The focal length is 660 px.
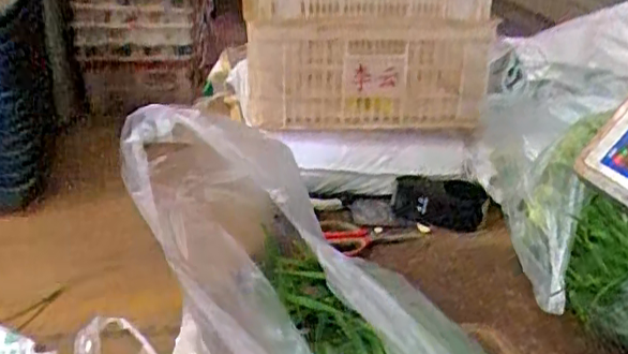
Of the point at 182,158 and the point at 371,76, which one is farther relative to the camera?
the point at 371,76

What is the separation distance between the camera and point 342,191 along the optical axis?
3.806ft

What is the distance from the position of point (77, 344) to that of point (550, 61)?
119.5cm

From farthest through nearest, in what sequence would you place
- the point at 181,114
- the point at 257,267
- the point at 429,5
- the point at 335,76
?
1. the point at 429,5
2. the point at 335,76
3. the point at 257,267
4. the point at 181,114

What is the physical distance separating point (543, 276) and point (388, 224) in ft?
1.05

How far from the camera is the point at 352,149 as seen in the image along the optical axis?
1.11 meters

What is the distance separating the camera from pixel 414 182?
3.676ft

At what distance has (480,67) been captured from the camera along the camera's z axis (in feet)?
3.62

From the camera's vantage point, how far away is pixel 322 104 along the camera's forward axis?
1.06 meters

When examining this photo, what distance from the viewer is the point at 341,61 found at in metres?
1.03

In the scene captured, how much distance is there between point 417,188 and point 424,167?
76 mm

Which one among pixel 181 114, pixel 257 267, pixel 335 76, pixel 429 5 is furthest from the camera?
pixel 429 5

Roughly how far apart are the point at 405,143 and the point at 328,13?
251mm

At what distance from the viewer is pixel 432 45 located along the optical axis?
42.13 inches

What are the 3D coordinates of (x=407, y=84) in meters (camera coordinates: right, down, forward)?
(0.149, -0.147, 1.049)

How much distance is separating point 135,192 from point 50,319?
6.130 ft

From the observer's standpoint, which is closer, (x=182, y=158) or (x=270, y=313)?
(x=182, y=158)

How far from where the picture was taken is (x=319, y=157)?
1090 mm

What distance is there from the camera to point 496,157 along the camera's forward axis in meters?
1.13

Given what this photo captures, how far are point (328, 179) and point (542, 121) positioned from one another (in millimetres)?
459

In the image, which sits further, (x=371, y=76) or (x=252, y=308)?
(x=371, y=76)

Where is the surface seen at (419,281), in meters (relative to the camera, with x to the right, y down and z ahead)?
(0.168, 0.167, 1.052)

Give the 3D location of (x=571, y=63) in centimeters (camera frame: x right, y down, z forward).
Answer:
(58.4, -25.6, 149.6)
